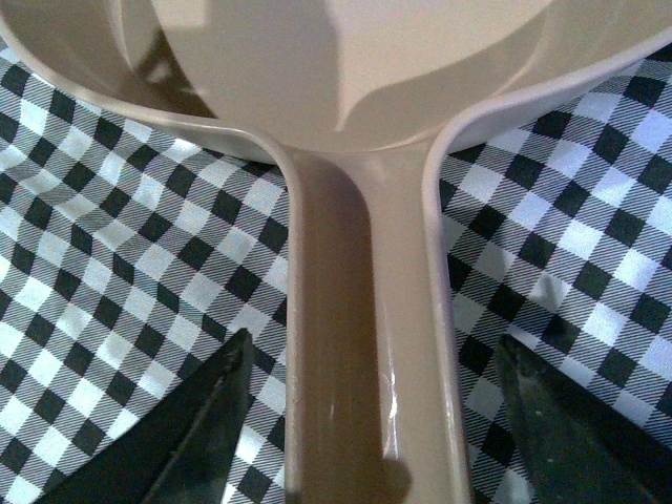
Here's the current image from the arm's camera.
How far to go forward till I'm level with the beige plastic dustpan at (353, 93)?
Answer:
About 9 centimeters.
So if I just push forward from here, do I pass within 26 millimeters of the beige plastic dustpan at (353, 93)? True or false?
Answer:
False.
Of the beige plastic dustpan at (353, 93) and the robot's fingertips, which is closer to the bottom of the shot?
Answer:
The robot's fingertips.
